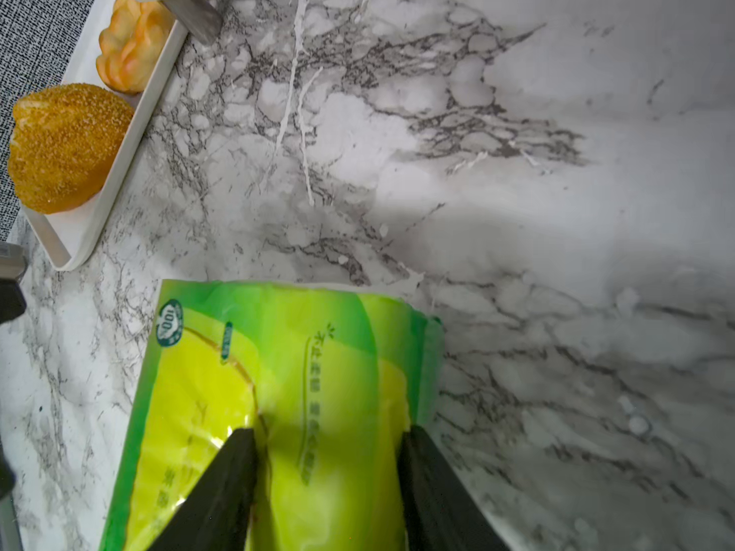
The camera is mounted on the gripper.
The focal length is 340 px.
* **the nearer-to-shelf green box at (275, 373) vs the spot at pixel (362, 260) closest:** nearer-to-shelf green box at (275, 373)
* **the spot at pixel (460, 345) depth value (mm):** 134
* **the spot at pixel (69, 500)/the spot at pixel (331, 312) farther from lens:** spot at pixel (69, 500)
